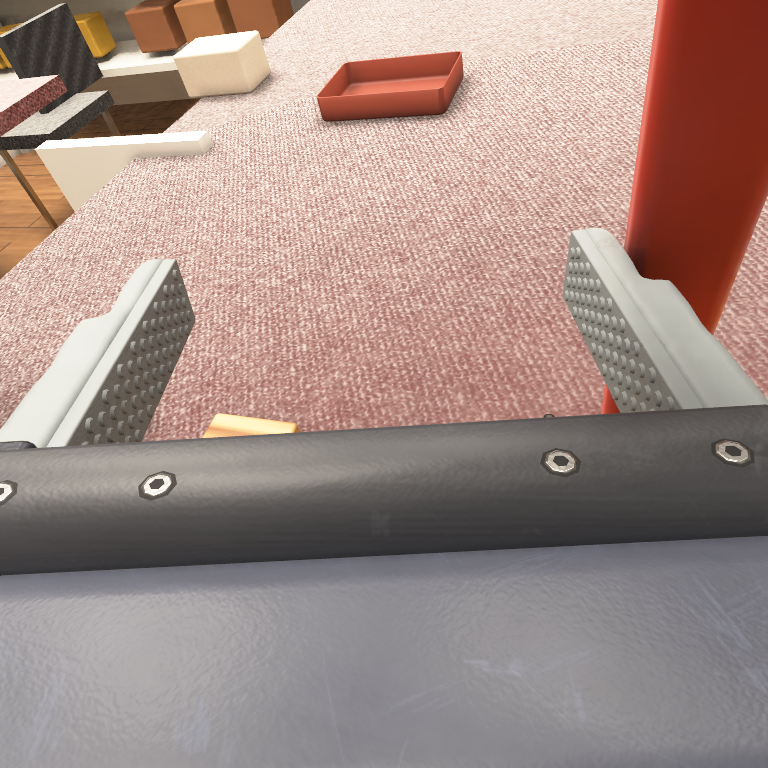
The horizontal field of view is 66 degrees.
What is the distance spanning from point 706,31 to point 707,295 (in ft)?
0.224

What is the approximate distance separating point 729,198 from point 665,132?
2.2 centimetres

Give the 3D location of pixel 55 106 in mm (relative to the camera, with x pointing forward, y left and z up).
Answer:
(2504, 1407, 1189)

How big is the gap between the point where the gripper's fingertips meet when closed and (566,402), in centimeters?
46.9

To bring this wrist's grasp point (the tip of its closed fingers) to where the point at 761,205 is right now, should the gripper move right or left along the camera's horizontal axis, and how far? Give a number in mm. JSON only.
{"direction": "right", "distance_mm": 82}

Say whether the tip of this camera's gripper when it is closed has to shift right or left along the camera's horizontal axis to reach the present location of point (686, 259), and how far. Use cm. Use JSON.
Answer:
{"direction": "right", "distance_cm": 7.4}

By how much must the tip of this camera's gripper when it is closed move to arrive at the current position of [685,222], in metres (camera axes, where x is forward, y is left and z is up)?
(-0.033, -0.069, 0.006)

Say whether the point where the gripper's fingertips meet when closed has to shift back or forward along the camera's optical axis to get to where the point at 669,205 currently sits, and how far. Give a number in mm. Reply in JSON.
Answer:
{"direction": "back", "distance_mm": 36}

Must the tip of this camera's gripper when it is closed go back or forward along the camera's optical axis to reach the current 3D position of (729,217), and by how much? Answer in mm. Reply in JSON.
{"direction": "back", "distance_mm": 37}

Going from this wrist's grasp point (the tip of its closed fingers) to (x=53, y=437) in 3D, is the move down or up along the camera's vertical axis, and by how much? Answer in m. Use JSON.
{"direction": "down", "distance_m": 0.039}

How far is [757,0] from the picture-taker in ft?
0.293

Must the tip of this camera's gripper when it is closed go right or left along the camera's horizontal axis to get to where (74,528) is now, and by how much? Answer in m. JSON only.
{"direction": "left", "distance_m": 0.034}

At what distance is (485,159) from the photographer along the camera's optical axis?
956mm

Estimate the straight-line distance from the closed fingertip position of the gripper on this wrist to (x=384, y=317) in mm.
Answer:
574

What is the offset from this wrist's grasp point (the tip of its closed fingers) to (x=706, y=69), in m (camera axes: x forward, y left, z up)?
(-0.061, -0.058, 0.024)

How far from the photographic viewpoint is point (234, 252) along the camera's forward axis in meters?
0.907

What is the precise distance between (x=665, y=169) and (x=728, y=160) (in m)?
0.011

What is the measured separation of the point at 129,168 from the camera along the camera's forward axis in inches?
47.76

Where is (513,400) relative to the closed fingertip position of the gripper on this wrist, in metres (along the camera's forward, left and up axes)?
(0.442, -0.136, -0.046)

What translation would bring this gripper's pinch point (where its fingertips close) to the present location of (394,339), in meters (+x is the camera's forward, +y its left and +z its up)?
(0.540, -0.015, 0.024)
